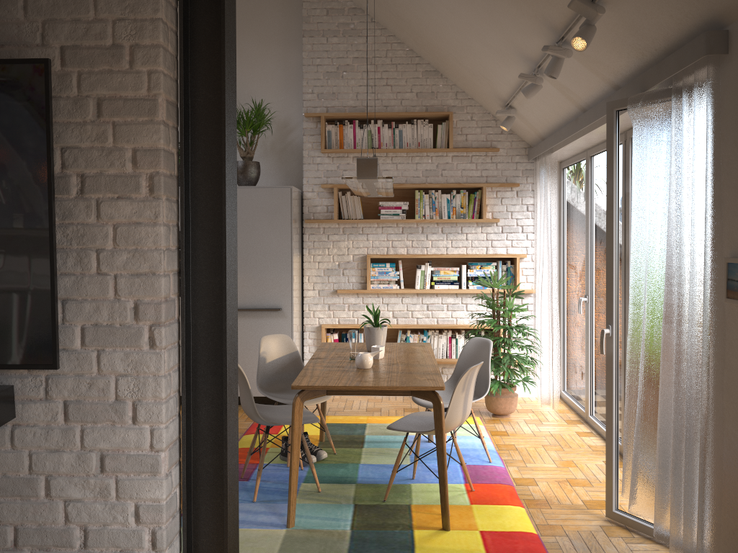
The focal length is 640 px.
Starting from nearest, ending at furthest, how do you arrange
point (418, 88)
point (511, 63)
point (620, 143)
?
1. point (620, 143)
2. point (511, 63)
3. point (418, 88)

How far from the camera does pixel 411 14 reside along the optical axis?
5275mm

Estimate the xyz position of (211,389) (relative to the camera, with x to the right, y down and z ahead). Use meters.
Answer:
(-0.48, 0.43, 1.95)

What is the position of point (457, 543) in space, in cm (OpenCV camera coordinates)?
(43, 145, 313)

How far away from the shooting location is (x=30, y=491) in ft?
5.94

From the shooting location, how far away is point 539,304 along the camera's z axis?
18.7 feet

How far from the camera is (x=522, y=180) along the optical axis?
613 cm

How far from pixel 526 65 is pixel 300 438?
293 centimetres

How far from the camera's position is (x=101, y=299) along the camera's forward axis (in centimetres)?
180

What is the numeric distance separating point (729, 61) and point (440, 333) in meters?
4.17

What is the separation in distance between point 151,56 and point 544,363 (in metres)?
4.61

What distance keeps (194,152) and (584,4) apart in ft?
7.01

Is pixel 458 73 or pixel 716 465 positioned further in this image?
pixel 458 73

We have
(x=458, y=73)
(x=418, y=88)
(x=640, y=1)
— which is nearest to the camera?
(x=640, y=1)

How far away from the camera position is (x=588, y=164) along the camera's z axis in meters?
5.19

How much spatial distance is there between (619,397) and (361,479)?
5.36 ft

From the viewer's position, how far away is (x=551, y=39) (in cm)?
384

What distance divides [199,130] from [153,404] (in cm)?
81

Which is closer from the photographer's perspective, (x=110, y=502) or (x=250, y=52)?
(x=110, y=502)

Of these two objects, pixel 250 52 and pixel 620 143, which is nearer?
pixel 620 143

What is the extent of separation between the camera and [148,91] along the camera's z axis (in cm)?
178

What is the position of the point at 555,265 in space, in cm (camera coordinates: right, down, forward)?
(160, 14, 547)

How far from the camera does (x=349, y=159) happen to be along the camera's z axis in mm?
6202
